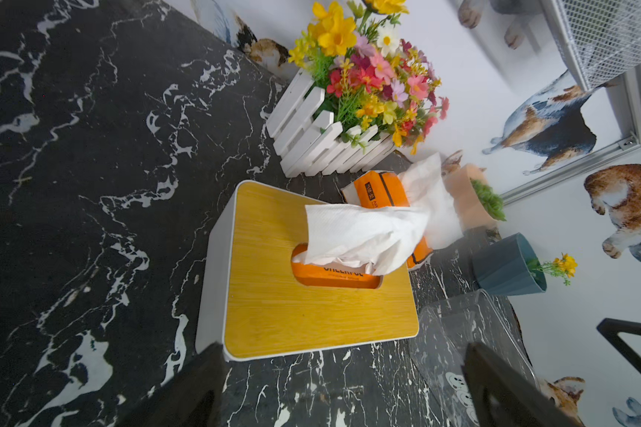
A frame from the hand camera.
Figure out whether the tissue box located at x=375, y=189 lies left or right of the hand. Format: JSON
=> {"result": "right"}
